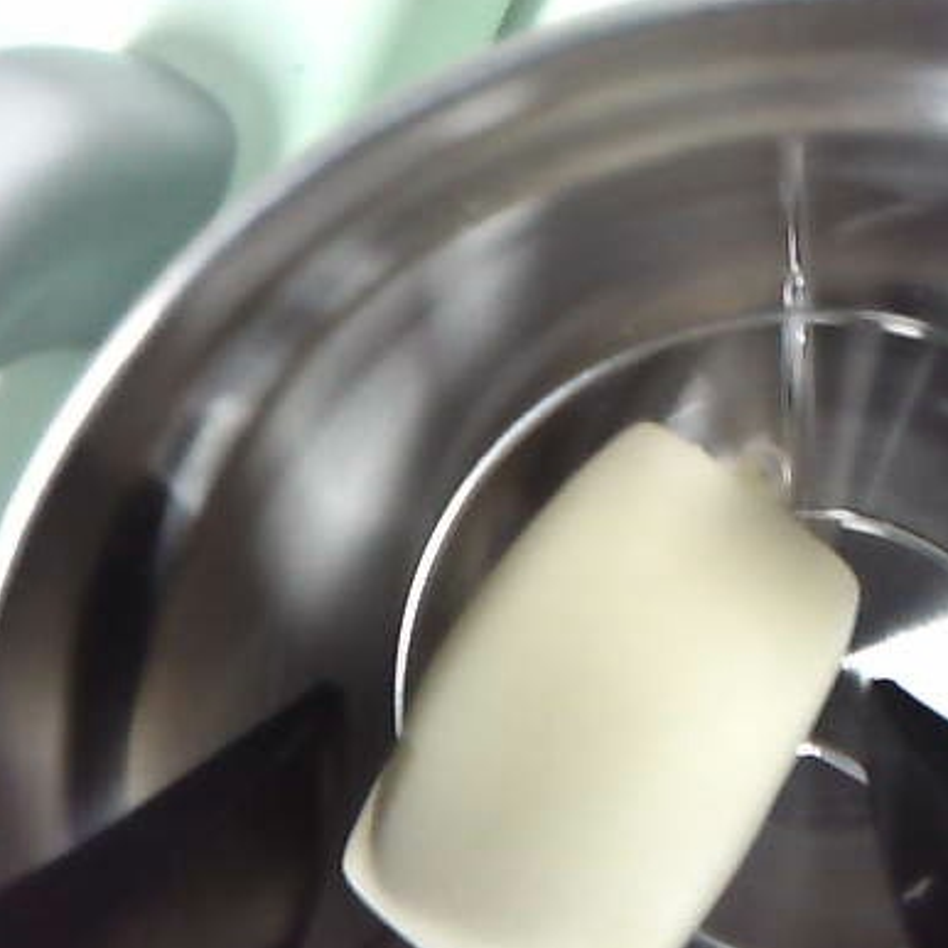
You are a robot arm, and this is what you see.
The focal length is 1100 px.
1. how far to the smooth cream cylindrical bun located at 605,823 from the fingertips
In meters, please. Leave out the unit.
0.019
